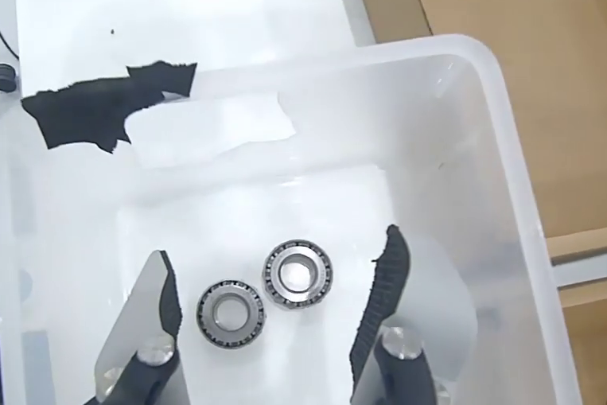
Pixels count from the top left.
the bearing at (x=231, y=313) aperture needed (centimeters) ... 4
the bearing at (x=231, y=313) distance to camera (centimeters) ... 21
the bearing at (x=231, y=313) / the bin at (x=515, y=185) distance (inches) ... 6
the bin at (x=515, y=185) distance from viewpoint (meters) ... 0.13
